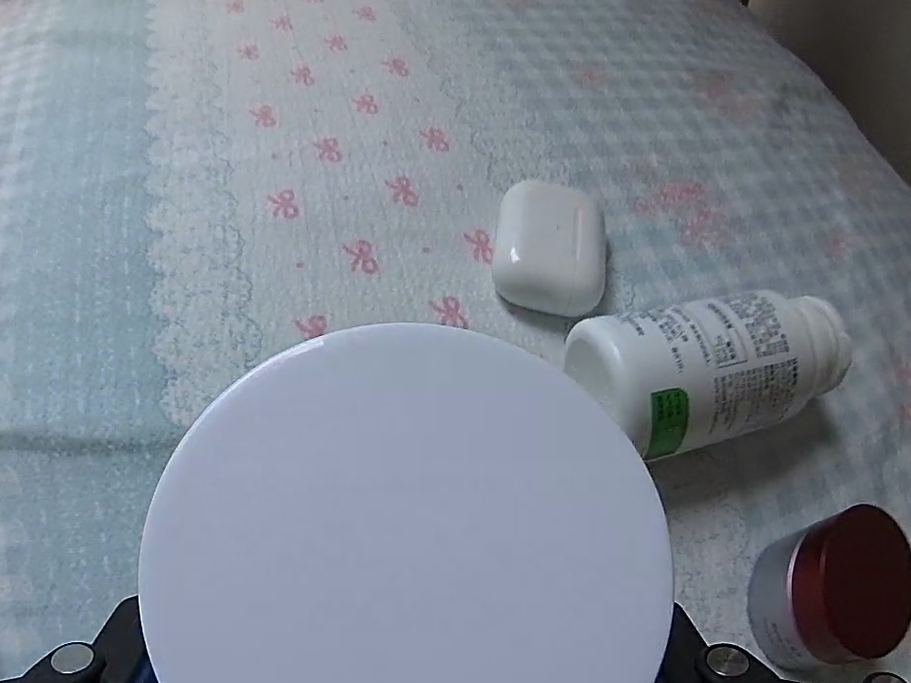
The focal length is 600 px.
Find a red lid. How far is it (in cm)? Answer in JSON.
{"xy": [837, 587], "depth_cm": 14.0}
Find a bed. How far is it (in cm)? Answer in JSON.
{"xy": [13, 202], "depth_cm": 22.2}
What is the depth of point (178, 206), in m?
0.225
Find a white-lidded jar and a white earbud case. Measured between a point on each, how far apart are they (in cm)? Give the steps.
White-lidded jar: pixel (408, 582), depth ≈ 7.1 cm
White earbud case: pixel (549, 246), depth ≈ 21.4 cm
Offset in the image plane ≈ 9.3 cm
Depth offset = 21.4 - 7.1 = 14.3 cm
Total distance = √(offset in the image plane² + depth offset²) = √(9.3² + 14.3²) = 17.1 cm
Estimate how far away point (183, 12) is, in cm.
29.5
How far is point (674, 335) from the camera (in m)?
0.166
